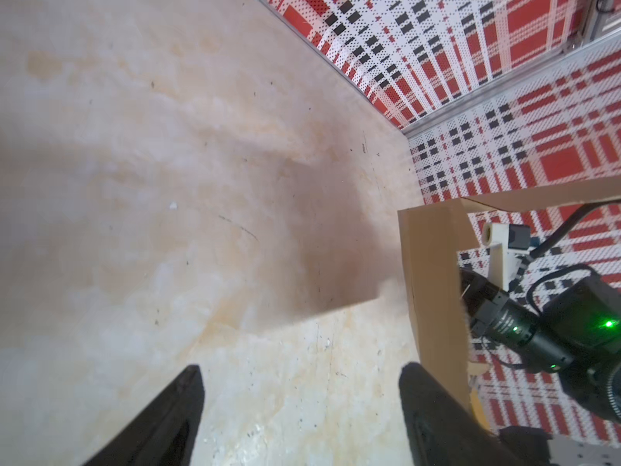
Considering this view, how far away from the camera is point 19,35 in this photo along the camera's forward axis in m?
0.16

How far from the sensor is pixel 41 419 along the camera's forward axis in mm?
130

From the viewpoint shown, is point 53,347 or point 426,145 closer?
point 53,347

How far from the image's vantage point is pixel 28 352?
0.13m

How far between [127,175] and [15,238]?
2.77 inches

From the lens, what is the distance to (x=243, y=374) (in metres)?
0.22

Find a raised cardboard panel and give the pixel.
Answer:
(432,282)

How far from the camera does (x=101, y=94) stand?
0.19 meters

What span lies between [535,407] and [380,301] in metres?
0.64

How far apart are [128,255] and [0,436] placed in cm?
9.5

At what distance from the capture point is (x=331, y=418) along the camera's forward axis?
11.40 inches

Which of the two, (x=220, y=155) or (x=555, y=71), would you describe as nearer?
(x=220, y=155)

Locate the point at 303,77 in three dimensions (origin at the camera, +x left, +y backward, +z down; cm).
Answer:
(1.2, -43.0, -24.0)

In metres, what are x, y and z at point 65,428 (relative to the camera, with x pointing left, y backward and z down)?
(0.129, -0.135, 0.096)

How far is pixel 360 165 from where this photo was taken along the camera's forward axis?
0.52 meters

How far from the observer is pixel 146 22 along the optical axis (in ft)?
0.75

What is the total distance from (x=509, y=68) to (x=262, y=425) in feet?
3.15

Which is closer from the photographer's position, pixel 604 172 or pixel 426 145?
pixel 604 172
